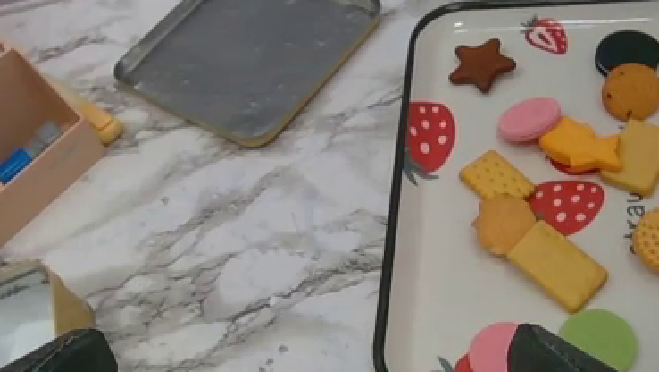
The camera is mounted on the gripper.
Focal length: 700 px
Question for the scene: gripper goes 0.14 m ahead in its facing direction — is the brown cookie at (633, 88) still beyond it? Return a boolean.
True

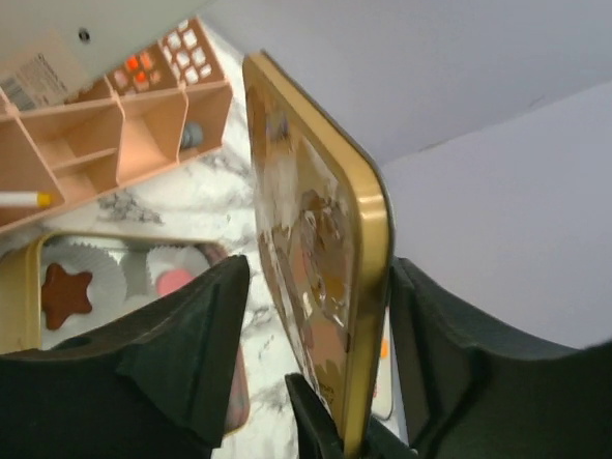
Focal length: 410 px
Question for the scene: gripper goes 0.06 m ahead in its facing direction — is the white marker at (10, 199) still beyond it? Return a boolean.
True

